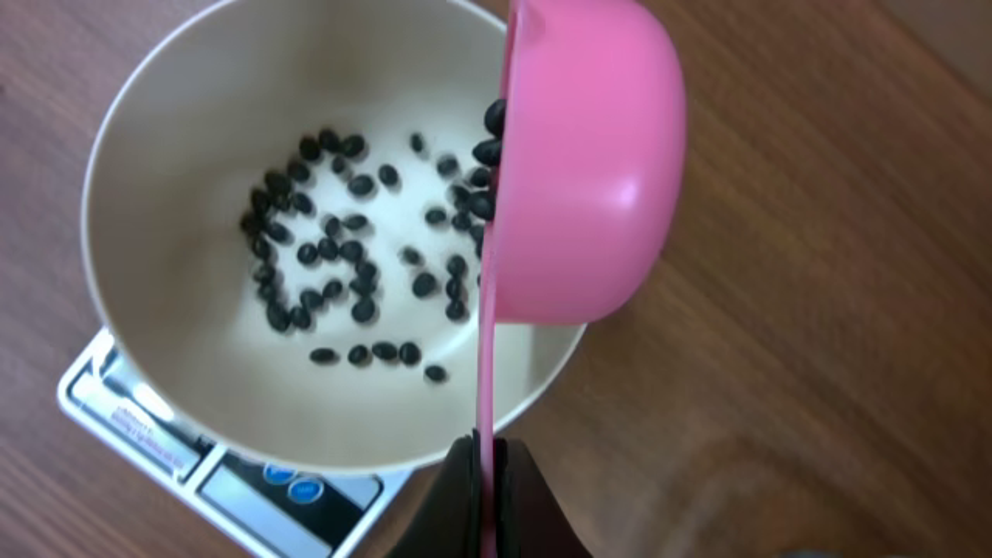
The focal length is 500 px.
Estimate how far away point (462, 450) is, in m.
0.085
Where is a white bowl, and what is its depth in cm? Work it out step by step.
Position in the image: (273, 70)
Opposite edges: (82, 212), (470, 242)
Size in pixels = √((470 - 82)² + (242 - 212)²) = 389 px
Real size ≈ 14.0 cm
Distance = focal length · real size / size in pixels = 500 · 14.0 / 389 = 18.0 cm
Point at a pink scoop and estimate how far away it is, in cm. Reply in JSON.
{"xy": [594, 90], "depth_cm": 9.1}
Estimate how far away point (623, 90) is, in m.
0.091
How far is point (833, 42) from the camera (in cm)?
31.6
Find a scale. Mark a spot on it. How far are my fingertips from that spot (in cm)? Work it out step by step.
Where the fingertips would meet: pixel (489, 462), depth ≈ 9.5 cm
Scale: pixel (295, 513), depth ≈ 22.8 cm
Ahead = object depth - fingertip depth = 22.8 - 9.5 = 13.3 cm
Right of the fingertips ≈ -8.9 cm
Down from the fingertips ≈ 7.3 cm
Straight-line distance = √(ahead² + right² + down²) = √(13.3² + (-8.9)² + 7.3²) = 17.6 cm
